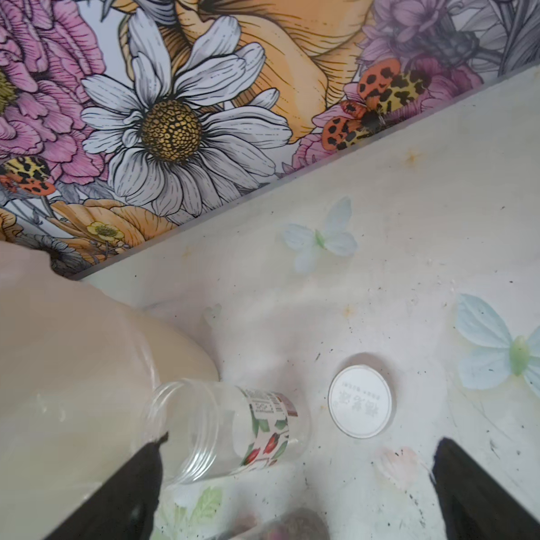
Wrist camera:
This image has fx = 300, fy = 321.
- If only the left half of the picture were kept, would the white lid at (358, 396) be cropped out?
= yes
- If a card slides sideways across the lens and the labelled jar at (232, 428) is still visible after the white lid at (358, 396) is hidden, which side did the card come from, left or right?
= right
